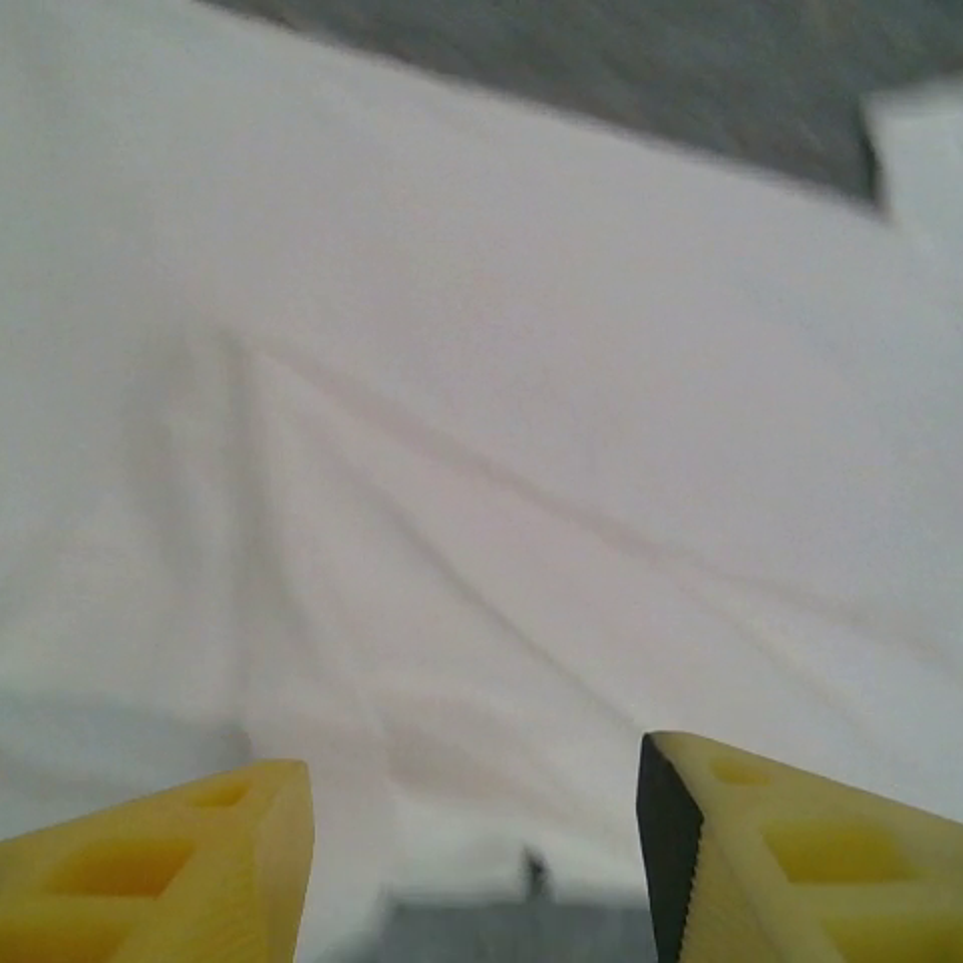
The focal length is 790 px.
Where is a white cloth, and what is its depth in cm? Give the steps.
Pixel: (430, 440)
Endpoints: (483, 894), (523, 105)
Apparent span = √((523 − 483)² + (894 − 105)²) = 790 px
Real span ≈ 29.4 cm
Distance = focal length × real span / apparent span = 790 × 29.4 / 790 = 29.4 cm
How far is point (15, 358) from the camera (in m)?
0.235
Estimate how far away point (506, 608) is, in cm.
28.2
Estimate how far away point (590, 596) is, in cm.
29.5
